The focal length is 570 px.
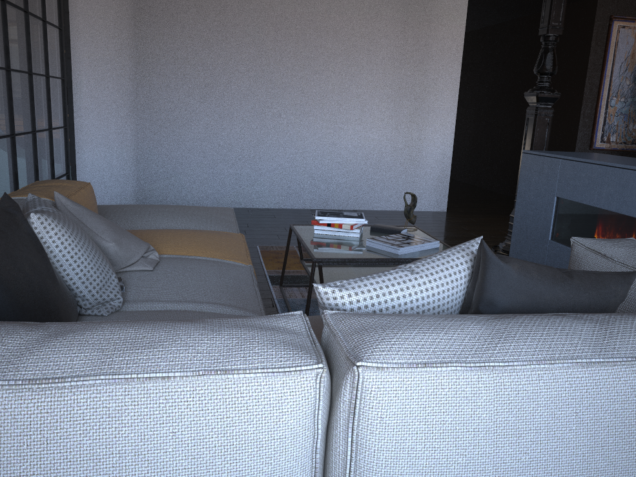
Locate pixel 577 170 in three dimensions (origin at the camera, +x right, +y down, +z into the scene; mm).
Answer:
(1627, -429, 3592)

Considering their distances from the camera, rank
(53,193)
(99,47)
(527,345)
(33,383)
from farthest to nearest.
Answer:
(99,47)
(53,193)
(527,345)
(33,383)

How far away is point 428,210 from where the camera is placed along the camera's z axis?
6.47 meters

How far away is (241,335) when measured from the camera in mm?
1006

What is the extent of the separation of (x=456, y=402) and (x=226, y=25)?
17.6 feet

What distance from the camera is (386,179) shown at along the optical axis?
20.7 feet

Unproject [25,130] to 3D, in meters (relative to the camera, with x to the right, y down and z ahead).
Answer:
(-1.85, -0.68, 3.64)

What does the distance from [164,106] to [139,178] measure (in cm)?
77

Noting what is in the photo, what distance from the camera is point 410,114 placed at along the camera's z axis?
618cm

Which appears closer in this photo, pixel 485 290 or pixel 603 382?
pixel 603 382

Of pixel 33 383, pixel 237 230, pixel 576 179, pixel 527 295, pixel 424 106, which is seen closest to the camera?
pixel 33 383

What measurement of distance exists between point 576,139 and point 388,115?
229 cm

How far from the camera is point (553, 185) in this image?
3.84 metres

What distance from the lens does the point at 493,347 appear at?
105cm

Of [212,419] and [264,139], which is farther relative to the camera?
[264,139]

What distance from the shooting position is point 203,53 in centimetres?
566

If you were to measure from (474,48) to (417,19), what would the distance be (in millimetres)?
3608

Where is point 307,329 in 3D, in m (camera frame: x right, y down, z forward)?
(-0.02, 0.18, 1.11)

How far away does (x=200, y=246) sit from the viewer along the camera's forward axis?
2671 mm

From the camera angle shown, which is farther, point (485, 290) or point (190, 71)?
point (190, 71)

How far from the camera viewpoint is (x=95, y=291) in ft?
5.78

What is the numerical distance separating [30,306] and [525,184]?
11.8ft

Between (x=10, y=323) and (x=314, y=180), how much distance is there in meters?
5.21
